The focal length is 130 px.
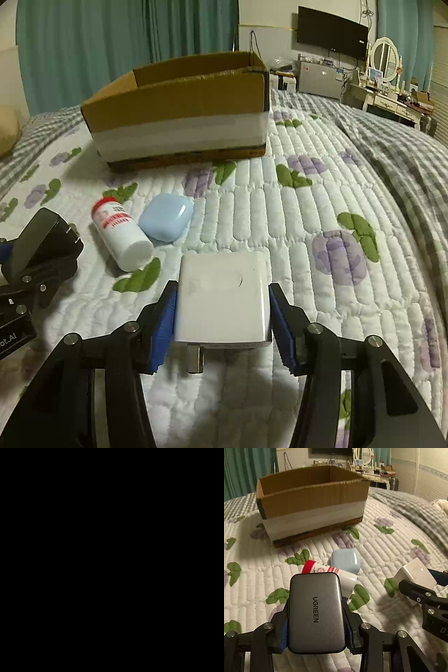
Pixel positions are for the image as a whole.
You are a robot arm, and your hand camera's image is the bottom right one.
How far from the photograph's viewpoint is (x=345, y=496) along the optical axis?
0.705ft

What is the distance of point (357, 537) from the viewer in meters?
0.258

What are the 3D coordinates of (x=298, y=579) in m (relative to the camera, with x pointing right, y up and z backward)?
(-0.029, -0.015, -0.096)

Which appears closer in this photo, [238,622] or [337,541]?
[238,622]

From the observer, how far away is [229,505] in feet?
1.156

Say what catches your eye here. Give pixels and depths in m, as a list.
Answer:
- white charger [416,573]: 0.145 m
- grey UGREEN charger [317,610]: 0.082 m
- open cardboard box [312,505]: 0.195 m

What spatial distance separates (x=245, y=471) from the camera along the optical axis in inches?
51.09

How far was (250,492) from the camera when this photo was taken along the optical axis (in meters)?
1.584

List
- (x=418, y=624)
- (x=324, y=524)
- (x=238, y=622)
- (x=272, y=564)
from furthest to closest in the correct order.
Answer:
1. (x=324, y=524)
2. (x=272, y=564)
3. (x=418, y=624)
4. (x=238, y=622)

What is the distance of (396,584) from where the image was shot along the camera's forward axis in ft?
0.636

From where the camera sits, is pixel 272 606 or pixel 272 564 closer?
pixel 272 606

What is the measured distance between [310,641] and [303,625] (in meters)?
0.012

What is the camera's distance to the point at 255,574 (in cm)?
17.5

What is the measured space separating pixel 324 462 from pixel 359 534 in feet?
6.372

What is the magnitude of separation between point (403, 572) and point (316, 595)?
118mm

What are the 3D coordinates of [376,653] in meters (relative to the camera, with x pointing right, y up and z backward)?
(0.024, -0.048, -0.052)

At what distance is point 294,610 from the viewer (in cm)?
8.0

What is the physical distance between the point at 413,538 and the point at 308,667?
30.2 centimetres
